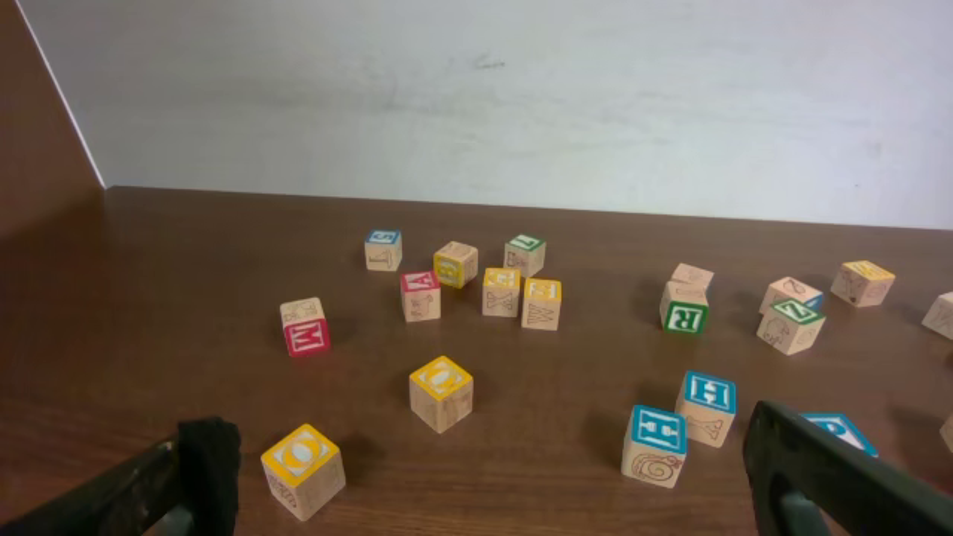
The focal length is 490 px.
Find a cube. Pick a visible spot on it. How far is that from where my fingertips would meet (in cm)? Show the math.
Where the fingertips would meet: at (472, 439), depth ≈ 9.5 cm
Cube: at (303, 463), depth ≈ 25.0 cm
Forward = object depth − fingertip depth = 25.0 − 9.5 = 15.5 cm
Right of the fingertips ≈ -8.9 cm
Down from the fingertips ≈ 6.8 cm
Straight-line distance = √(forward² + right² + down²) = √(15.5² + (-8.9)² + 6.8²) = 19.1 cm
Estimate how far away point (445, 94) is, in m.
0.56
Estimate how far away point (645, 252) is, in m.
0.53
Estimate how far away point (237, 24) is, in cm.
54.9
